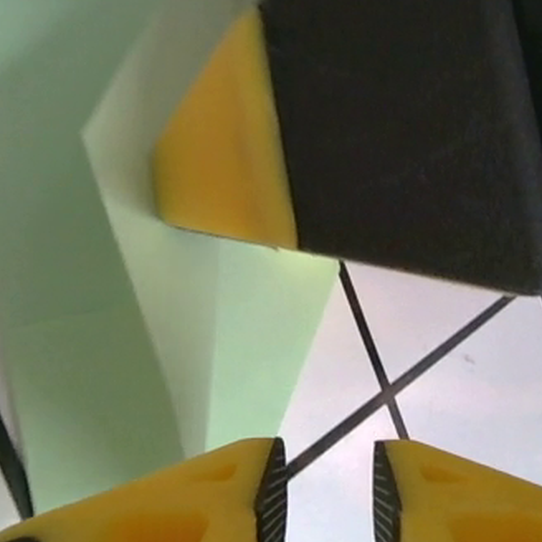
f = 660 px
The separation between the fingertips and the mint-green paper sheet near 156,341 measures 6.8 centimetres.
